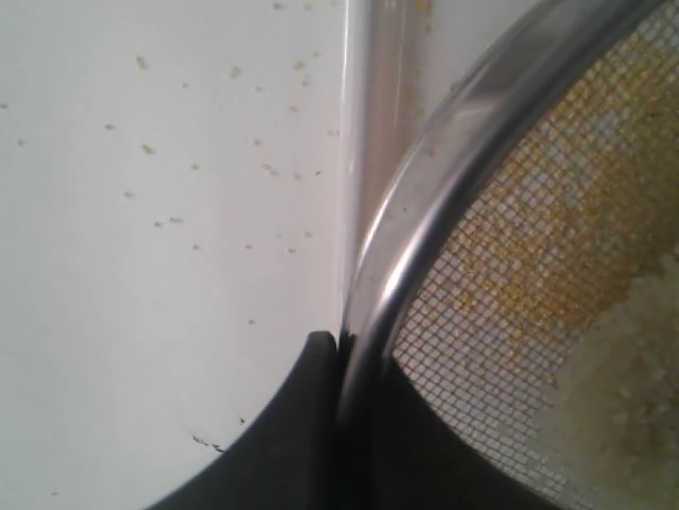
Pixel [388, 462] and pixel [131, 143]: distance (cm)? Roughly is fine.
~13 centimetres

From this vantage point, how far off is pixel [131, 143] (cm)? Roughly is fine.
Around 16 centimetres.

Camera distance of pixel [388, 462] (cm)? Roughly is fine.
About 7 centimetres.

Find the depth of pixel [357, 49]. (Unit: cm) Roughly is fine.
16 centimetres, roughly.

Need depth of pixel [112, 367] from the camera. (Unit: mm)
About 190 millimetres.

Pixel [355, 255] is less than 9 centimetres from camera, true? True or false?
false

